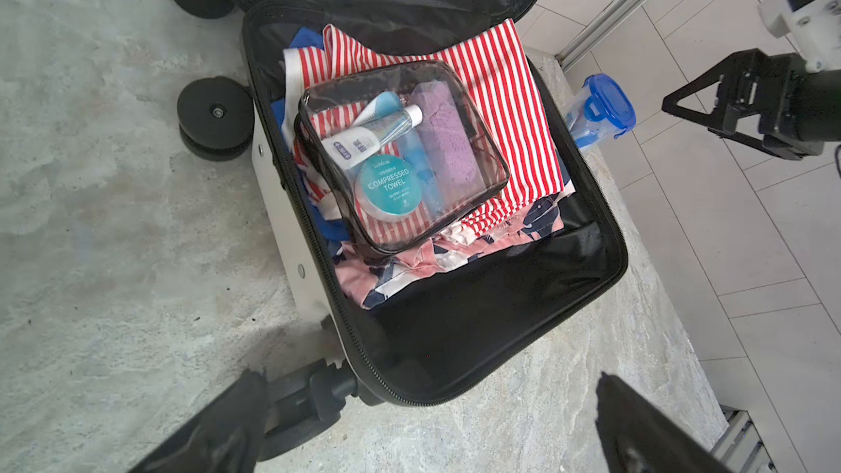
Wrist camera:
Which of the white tube and the red-and-white striped cloth located at <486, 60> has the smaller distance to the fingertips? -> That's the white tube.
Along the approach axis only, how far from the fingertips to the purple knitted roll? Roughly is fine. -> Looks like 11 inches.
Sighting down the gripper, is the purple knitted roll within 1.7 inches of that line? Return a boolean. -> True
